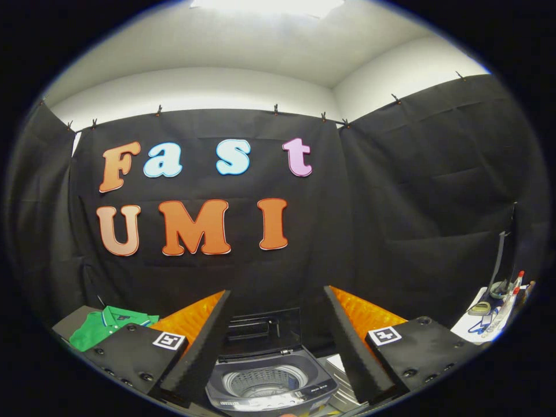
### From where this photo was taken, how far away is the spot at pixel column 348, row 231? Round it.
118 cm.

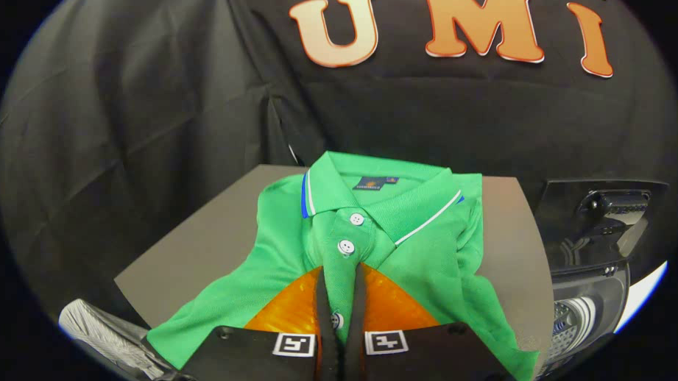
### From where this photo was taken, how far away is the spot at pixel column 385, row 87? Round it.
73 cm.

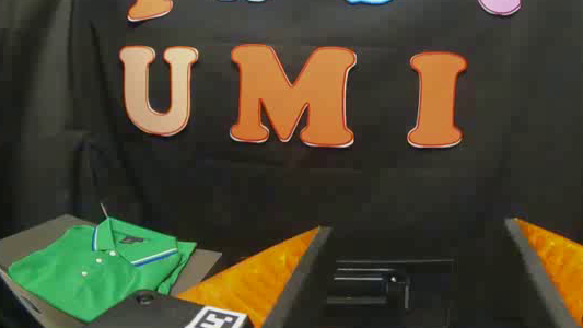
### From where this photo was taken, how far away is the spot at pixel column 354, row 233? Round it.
109 cm.

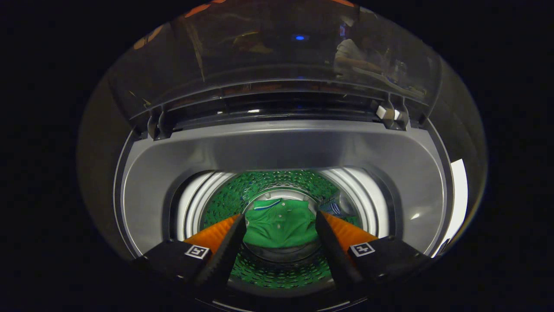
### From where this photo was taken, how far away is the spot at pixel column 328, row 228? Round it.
11 cm.

